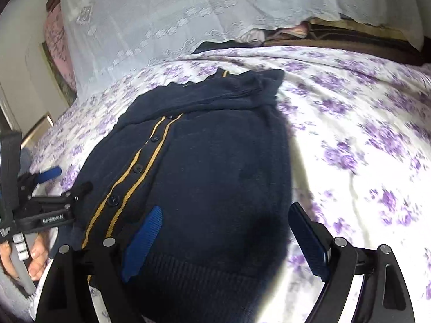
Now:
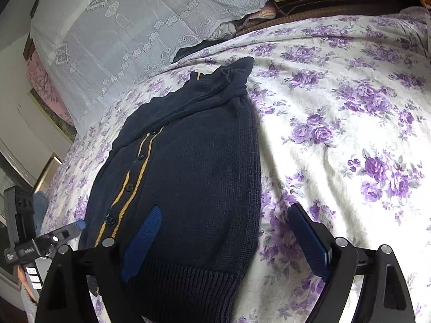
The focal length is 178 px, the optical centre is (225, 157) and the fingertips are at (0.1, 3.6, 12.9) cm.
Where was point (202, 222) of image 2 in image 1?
[225, 222]
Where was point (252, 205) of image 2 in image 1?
[284, 214]
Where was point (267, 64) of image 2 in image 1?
[297, 81]
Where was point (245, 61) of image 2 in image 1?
[278, 72]
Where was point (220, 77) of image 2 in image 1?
[251, 82]
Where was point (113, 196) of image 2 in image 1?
[116, 174]
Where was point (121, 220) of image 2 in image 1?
[126, 203]
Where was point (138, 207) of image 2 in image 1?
[151, 192]
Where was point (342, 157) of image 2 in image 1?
[365, 186]
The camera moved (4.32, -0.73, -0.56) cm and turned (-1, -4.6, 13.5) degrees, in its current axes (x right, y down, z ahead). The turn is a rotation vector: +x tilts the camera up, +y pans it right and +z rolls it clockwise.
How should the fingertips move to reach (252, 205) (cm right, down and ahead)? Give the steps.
Same point in image 1: (284, 214)
Lens distortion: small
With the camera's turn undone = (284, 214) rotated by (1, 4.6, -13.5) degrees = (312, 195)
Parallax in x = 312 − 252 = 60 px
Pixels from centre = 312 − 225 = 87 px
Depth = (focal length × move right − pixels from centre × move ahead) / parallax = (178 × 4.32 − 87 × (-0.56)) / 60 = (768.96 − (-48.72)) / 60 = 817.68 / 60 = 13.6 cm
Right of the camera = (x − centre x) × depth / focal length = (252 − 225) × 13.6 / 178 = 2.1 cm
Down from the camera = (y − centre y) × depth / focal length = (205 − 157) × 13.6 / 178 = 3.7 cm
Offset = (right, down, depth) − fingertips = (2.1, 3.7, 13.6) − (0.1, 3.6, 12.9) = (2.0, 0.1, 0.7) cm
Between the fingers? maybe
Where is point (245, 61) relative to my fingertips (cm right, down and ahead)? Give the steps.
Same point in image 1: (278, 72)
Lens distortion: large, but it has little effect on this depth
With the camera's turn undone = (278, 72) rotated by (1, 4.6, -13.5) degrees = (272, 54)
Parallax in x = 272 − 245 = 27 px
Pixels from centre = 272 − 225 = 47 px
Depth = (focal length × move right − pixels from centre × move ahead) / parallax = (178 × 4.32 − 47 × (-0.56)) / 27 = (768.96 − (-26.32)) / 27 = 795.28 / 27 = 29.5 cm
Right of the camera ≈ 3.7 cm
Down from the camera ≈ -18.0 cm
Offset = (right, down, depth) − fingertips = (3.7, -18.0, 29.5) − (0.1, 3.6, 12.9) = (3.6, -21.6, 16.6) cm
Between the fingers? no
